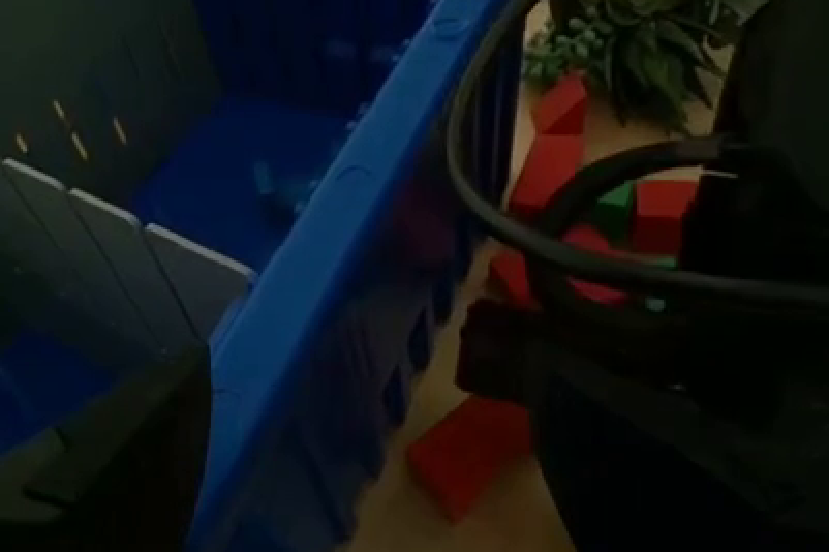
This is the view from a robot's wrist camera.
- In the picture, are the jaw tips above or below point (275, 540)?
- above
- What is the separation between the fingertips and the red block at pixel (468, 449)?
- 7.8 in
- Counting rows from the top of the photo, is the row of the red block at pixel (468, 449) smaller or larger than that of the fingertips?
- larger
